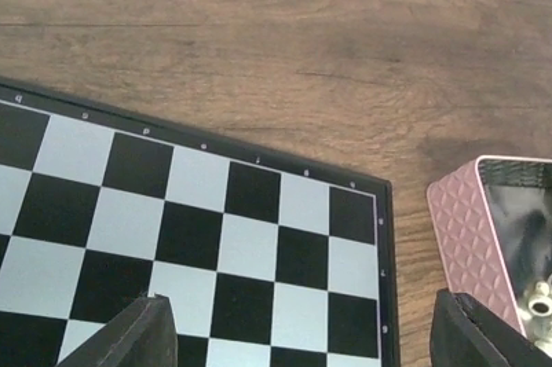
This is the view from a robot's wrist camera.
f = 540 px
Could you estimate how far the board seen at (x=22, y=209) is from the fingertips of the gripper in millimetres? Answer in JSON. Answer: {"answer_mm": 193}
